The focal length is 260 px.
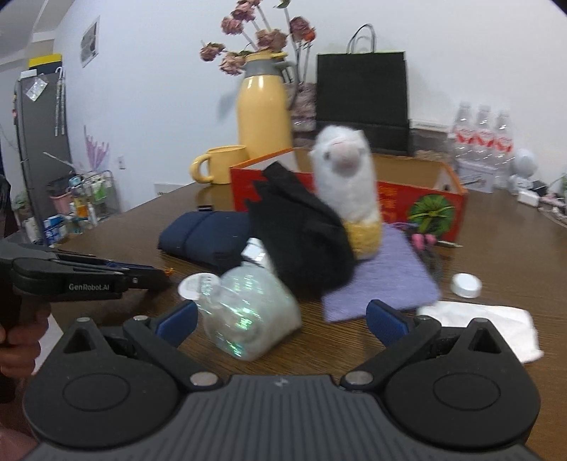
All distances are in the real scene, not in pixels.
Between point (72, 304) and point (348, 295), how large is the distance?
0.282 metres

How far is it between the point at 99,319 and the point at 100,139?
1.905 metres

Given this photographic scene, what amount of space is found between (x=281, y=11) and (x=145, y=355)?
3.249ft

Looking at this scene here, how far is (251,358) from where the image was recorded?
0.523ft

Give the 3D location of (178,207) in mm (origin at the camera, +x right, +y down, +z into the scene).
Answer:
(-191, -54, 457)

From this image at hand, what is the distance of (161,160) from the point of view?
1.226m

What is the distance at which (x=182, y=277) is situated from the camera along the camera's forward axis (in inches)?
10.11

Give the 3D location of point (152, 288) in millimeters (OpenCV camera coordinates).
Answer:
(-127, 51, 234)

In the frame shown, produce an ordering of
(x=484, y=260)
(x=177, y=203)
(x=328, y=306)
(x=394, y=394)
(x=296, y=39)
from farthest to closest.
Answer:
(x=296, y=39) > (x=177, y=203) > (x=484, y=260) > (x=328, y=306) > (x=394, y=394)

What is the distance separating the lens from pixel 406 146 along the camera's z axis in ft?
1.910

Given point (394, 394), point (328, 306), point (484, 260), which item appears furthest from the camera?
point (484, 260)

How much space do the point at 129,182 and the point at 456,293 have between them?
1.745m

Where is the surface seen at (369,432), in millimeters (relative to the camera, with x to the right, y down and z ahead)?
(16, 37, 38)

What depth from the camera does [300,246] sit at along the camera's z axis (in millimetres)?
188

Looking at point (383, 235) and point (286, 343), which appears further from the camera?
point (383, 235)

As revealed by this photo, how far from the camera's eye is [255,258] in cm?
21.1

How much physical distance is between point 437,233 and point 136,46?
1606 millimetres

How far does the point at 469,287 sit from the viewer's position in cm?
19.8

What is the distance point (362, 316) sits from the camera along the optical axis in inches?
7.51

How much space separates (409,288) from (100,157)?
2.105 m

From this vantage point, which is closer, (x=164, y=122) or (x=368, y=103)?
(x=368, y=103)

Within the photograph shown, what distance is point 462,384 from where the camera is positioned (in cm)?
4.4

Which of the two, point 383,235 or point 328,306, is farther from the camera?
point 383,235
